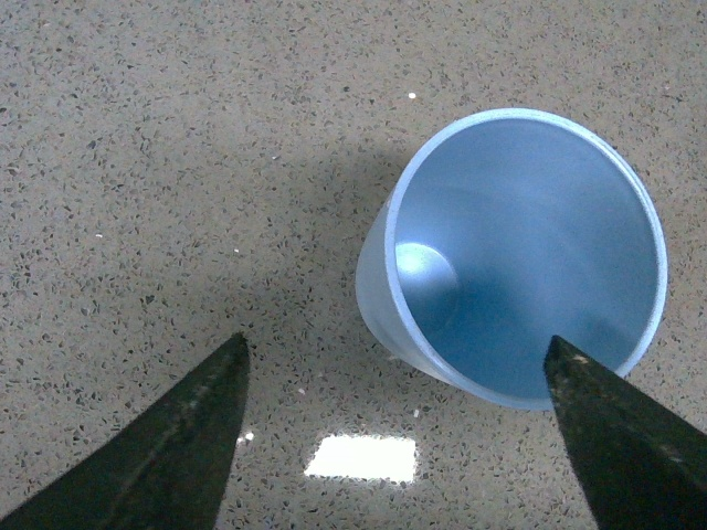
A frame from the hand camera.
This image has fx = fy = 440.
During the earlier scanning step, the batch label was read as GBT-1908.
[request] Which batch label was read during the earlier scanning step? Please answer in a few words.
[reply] Batch label GBT-1908
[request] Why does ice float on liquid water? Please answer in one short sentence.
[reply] Ice floats because it is less dense than liquid water.
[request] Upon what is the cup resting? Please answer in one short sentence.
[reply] The cup is resting on a speckled grey surface.
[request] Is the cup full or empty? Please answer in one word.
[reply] Empty
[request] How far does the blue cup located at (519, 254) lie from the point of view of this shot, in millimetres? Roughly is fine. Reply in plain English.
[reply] Roughly 166 mm.
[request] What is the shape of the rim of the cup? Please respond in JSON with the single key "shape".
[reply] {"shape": "round"}
